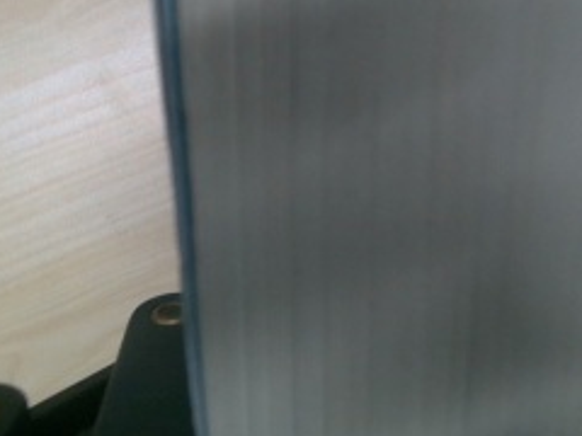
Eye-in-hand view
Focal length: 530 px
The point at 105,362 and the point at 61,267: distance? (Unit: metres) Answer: My estimate is 0.06 m.
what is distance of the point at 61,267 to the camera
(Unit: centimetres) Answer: Maybe 28 cm.
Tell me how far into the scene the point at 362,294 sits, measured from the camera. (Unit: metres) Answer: Its depth is about 0.05 m.
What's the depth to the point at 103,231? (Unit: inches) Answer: Its depth is about 11 in.
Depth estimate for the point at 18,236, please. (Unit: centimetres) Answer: About 28 cm.
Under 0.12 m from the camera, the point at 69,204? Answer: no
